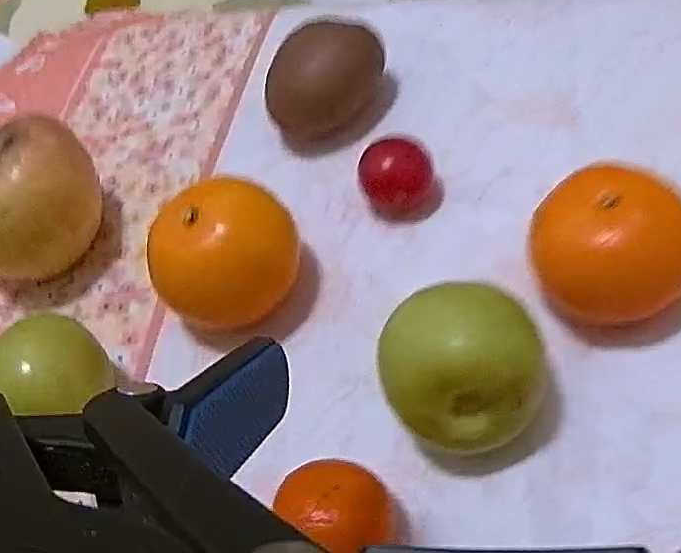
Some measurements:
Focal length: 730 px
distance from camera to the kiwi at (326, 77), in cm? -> The kiwi at (326, 77) sits about 31.9 cm away.
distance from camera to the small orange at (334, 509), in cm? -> The small orange at (334, 509) sits about 20.8 cm away.
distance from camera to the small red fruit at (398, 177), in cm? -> The small red fruit at (398, 177) sits about 28.8 cm away.
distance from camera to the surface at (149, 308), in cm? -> The surface at (149, 308) sits about 30.6 cm away.
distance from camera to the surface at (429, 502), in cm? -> The surface at (429, 502) sits about 23.1 cm away.
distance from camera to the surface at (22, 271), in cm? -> The surface at (22, 271) sits about 30.4 cm away.
